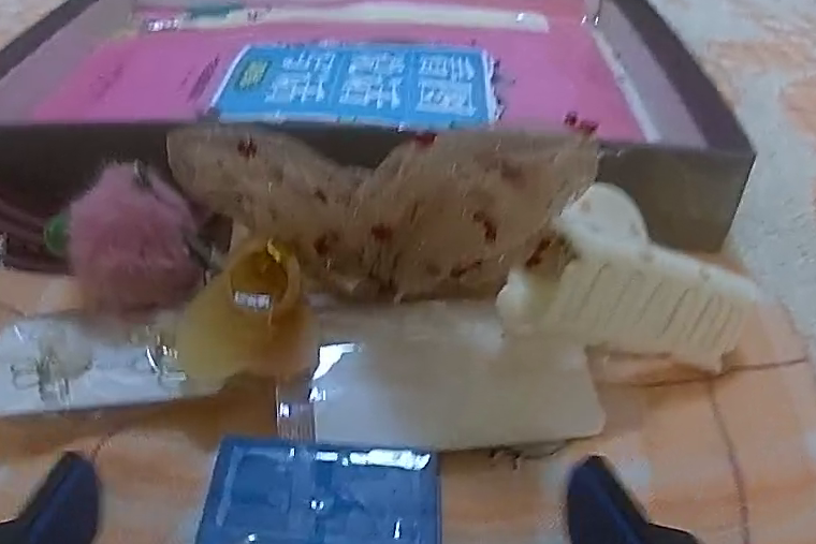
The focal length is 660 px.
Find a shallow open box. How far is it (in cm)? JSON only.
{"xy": [683, 58], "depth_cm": 23.9}
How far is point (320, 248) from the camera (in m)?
0.14
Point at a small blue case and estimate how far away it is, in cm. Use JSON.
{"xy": [318, 530], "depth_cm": 10.4}
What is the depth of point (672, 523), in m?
0.12
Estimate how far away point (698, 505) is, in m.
0.13
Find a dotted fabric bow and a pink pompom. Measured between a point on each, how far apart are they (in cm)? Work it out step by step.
Dotted fabric bow: at (382, 208), depth ≈ 13.4 cm
Pink pompom: at (130, 230), depth ≈ 15.6 cm
Difference across the image ≈ 6.0 cm
Depth difference = 15.6 - 13.4 = 2.2 cm
Straight-line distance = sqrt(difference across the image^2 + depth difference^2) = sqrt(6.0^2 + 2.2^2) = 6.4 cm
